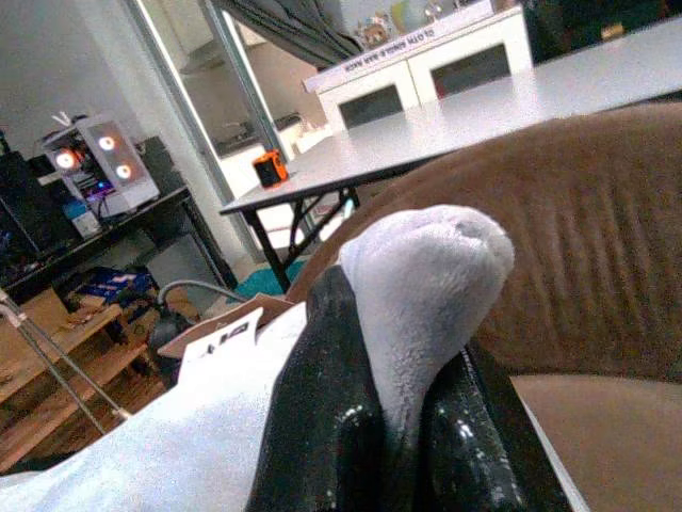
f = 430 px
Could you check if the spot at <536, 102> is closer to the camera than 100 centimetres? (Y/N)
Y.

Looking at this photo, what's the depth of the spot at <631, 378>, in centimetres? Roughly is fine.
The spot at <631, 378> sits about 61 centimetres away.

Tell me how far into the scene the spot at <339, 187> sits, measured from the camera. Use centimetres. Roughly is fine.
Estimated at 95 centimetres.

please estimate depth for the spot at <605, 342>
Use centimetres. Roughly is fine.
It's roughly 61 centimetres from the lens.

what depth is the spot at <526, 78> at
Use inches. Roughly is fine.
Estimated at 44 inches.

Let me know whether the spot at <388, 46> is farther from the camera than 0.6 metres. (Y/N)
Y.

